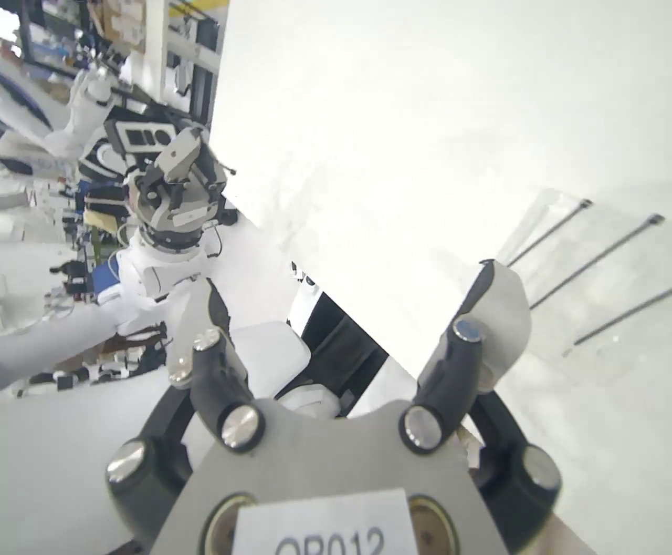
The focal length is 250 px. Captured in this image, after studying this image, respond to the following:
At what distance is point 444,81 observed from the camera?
231mm

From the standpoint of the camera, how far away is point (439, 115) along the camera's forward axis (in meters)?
0.24

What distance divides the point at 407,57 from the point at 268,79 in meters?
0.28

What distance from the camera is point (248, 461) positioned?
0.05 metres

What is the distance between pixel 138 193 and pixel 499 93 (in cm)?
34.2

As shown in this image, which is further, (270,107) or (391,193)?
(270,107)

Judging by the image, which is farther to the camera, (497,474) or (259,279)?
(259,279)

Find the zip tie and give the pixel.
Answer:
(228, 167)

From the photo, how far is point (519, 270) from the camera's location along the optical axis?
202mm

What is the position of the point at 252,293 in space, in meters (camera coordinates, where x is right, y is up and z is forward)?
(-0.766, -0.235, 2.061)

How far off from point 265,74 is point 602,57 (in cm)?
46.1

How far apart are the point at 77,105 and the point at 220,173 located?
1496 mm

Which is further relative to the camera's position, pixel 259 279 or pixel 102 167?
pixel 259 279

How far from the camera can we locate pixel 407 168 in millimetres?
262

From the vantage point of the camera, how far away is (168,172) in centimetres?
21.4

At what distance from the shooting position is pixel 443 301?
9.65 inches

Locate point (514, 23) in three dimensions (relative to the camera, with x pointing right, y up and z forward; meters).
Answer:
(0.142, 0.199, 0.192)

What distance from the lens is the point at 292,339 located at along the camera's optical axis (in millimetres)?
545
